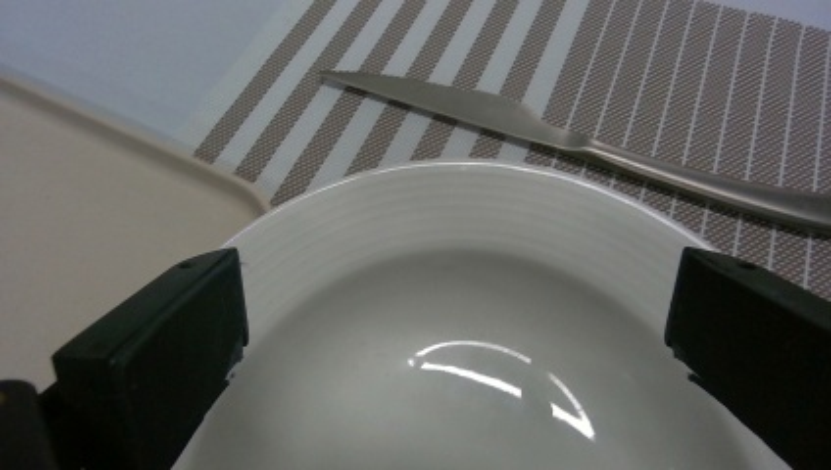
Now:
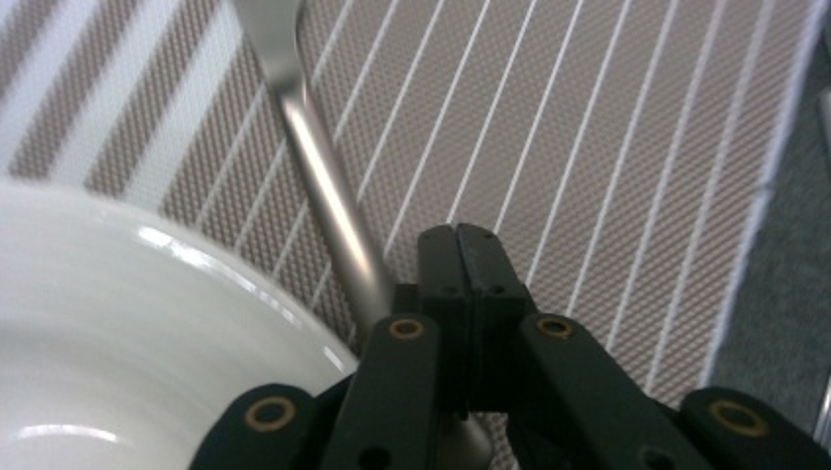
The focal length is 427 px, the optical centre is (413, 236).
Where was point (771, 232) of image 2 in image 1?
out of view
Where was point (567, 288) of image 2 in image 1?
[798, 270]
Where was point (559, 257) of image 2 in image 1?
[786, 249]
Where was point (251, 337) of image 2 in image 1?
[651, 254]
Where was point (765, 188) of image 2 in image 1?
out of view
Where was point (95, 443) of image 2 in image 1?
[489, 352]
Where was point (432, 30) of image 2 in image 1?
[664, 111]
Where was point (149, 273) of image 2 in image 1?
[582, 215]
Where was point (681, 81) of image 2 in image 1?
out of view
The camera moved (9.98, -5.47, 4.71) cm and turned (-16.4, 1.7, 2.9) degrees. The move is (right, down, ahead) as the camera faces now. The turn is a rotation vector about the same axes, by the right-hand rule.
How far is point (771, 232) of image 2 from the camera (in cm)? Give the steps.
Same point in image 1: out of view, so can't triangulate
Depth by eye ≈ 12.7 cm
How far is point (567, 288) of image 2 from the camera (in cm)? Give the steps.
Same point in image 1: (798, 270)
Lens distortion: small
Corrected for the turn = (798, 270) rotated by (16.4, -1.7, -2.9) degrees = (783, 128)
Shift in x = 783 - 567 = 216 px
Pixels from centre = 783 - 413 = 370 px
Depth = (focal length * move right - pixels from centre * move ahead) / shift = (427 * 9.98 - 370 * 4.71) / 216 = (4261.46 - 1742.7) / 216 = 2518.76 / 216 = 11.7 cm
